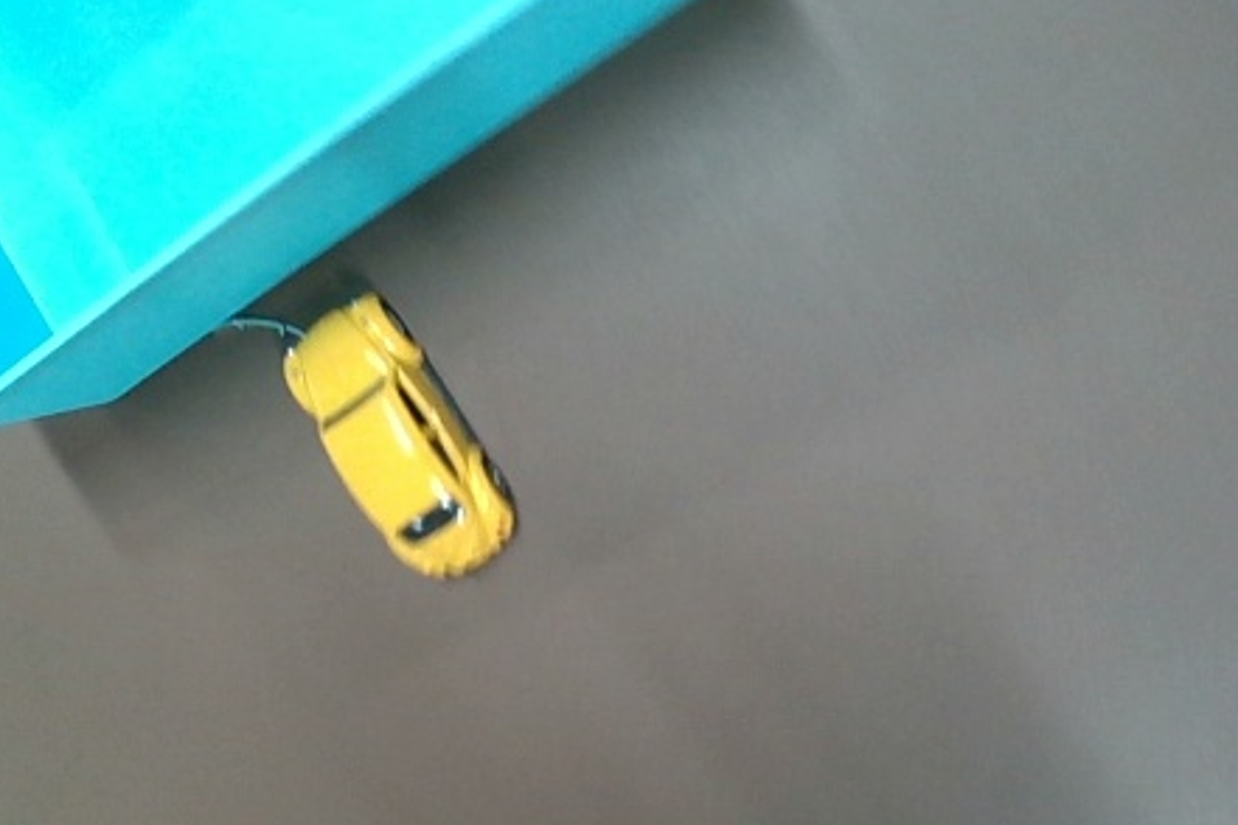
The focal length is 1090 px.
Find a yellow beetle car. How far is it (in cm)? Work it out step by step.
Position in the image: (402, 444)
Opposite edges: (320, 317), (478, 565)
Size in the image = sqrt((478 - 320)^2 + (565 - 317)^2) = 294 px
Physical size ≈ 10.9 cm
Distance = focal length * physical size / size in the image = 1090 * 10.9 / 294 = 40.4 cm
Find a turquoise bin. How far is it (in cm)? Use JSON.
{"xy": [26, 127], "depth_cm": 43.5}
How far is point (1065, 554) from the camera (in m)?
0.384
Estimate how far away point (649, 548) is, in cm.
41.5
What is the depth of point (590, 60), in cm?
37.2
